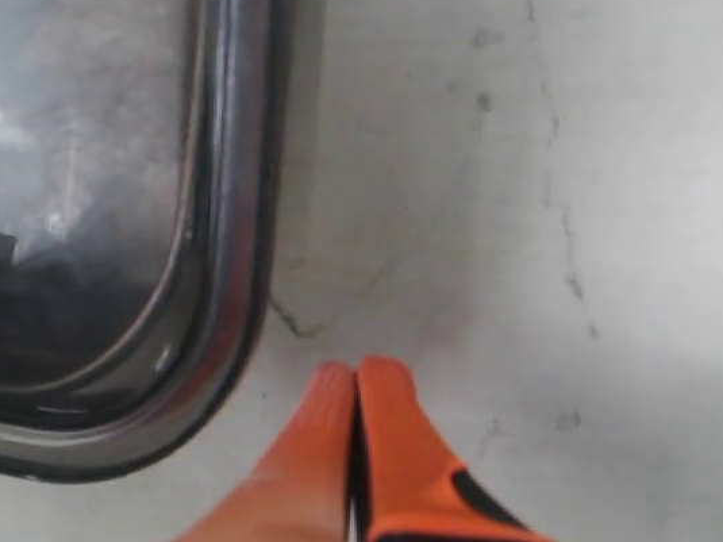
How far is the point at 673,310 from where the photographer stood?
0.150 m

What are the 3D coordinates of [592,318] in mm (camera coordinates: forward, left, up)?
(155, -53, -11)

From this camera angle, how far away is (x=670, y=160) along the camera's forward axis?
0.488 feet

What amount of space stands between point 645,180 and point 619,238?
0.014 metres

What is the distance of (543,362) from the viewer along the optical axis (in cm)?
15.8

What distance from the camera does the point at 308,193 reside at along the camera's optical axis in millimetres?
173

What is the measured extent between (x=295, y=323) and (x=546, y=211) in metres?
0.070

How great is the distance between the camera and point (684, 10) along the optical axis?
147mm

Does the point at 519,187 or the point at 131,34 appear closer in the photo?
the point at 519,187

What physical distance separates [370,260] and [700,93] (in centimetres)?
8.4

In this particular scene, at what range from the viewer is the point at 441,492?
3.06 inches

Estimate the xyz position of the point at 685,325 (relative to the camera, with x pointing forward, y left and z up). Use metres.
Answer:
(0.149, -0.072, -0.012)

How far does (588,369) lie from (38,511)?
16.1cm

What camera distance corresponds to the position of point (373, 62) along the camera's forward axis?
0.167 metres

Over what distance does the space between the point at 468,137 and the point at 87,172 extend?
0.107m

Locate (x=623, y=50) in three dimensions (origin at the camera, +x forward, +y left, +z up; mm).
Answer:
(151, -60, 50)

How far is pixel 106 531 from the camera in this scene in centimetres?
19.5

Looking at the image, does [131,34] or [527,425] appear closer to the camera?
[527,425]

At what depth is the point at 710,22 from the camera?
0.145 m

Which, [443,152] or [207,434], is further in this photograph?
[207,434]
